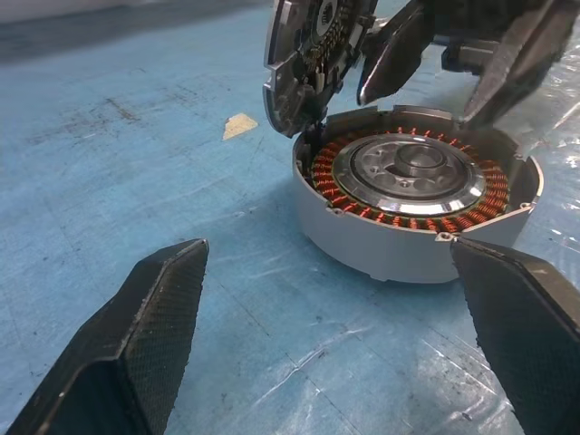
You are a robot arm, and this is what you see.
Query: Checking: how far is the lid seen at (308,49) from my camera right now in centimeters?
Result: about 13.2 centimetres
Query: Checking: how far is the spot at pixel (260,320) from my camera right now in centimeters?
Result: about 12.6 centimetres
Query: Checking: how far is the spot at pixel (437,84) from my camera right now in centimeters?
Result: about 28.0 centimetres
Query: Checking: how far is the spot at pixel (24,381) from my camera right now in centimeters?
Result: about 11.0 centimetres
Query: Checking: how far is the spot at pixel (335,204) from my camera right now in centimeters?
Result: about 13.2 centimetres
